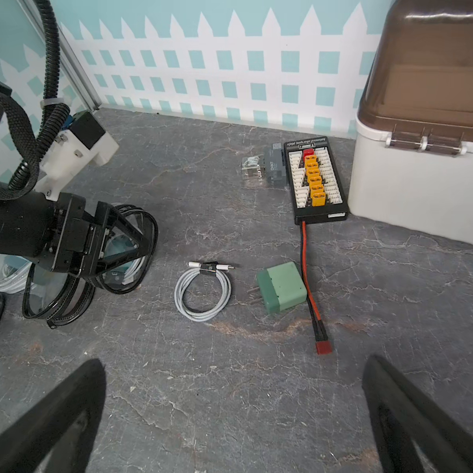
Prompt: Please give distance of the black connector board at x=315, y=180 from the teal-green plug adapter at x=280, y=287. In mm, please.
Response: approx. 155 mm

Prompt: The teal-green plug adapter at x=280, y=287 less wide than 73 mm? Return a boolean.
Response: true

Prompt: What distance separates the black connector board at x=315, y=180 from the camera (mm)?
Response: approx. 361 mm

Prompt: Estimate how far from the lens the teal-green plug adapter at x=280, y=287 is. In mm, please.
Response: approx. 286 mm

